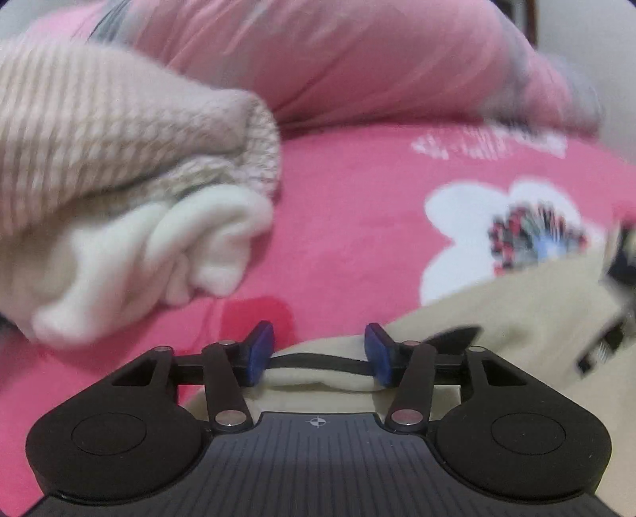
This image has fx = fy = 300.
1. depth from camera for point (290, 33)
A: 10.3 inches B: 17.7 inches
A: 10.3 inches
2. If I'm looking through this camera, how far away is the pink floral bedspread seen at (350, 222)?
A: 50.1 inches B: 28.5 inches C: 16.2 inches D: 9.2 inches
D: 9.2 inches
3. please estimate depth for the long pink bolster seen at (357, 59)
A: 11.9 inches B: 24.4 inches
A: 11.9 inches
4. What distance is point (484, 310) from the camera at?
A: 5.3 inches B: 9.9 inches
A: 5.3 inches
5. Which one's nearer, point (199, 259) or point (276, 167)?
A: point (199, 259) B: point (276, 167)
A: point (199, 259)
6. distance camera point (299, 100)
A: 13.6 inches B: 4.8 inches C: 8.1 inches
A: 13.6 inches
